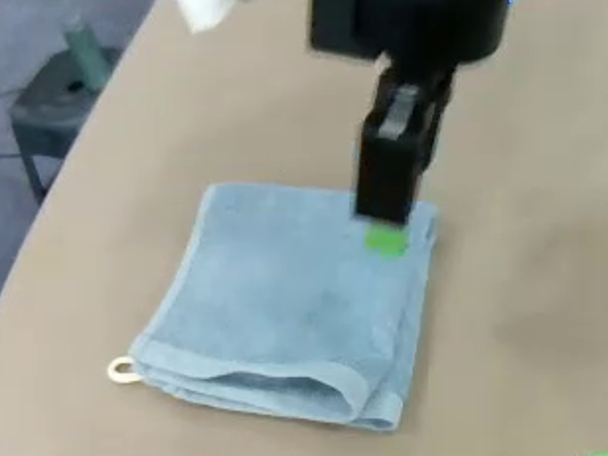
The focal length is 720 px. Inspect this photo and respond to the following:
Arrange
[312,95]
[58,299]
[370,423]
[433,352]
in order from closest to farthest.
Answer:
[370,423] < [433,352] < [58,299] < [312,95]

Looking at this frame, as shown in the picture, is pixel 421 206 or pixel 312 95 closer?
pixel 421 206

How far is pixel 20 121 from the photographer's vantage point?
4.677 ft

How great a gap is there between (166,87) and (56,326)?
266 millimetres

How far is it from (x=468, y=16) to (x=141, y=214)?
356mm

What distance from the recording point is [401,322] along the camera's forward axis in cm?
47.9

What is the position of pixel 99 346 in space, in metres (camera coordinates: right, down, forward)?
(-0.150, 0.083, 0.504)

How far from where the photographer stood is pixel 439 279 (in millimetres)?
501

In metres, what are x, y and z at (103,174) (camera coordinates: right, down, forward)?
(-0.177, -0.048, 0.616)

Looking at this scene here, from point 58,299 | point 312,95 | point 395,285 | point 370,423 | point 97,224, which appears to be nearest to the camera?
point 370,423

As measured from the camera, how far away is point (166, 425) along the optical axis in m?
0.46

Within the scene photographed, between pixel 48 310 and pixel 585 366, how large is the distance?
39.6cm

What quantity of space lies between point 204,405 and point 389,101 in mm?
249

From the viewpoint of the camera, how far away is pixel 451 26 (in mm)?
299

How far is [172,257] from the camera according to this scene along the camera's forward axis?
1.790 feet

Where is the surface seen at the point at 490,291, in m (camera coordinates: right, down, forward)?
(0.130, 0.044, 0.488)

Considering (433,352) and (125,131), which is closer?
(433,352)

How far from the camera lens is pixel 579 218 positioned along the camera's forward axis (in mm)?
518

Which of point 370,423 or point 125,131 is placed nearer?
point 370,423

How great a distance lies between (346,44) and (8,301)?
36.1 centimetres

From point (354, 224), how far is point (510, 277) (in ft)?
0.41

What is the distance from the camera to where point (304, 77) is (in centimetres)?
65.8

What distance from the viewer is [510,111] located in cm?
59.9
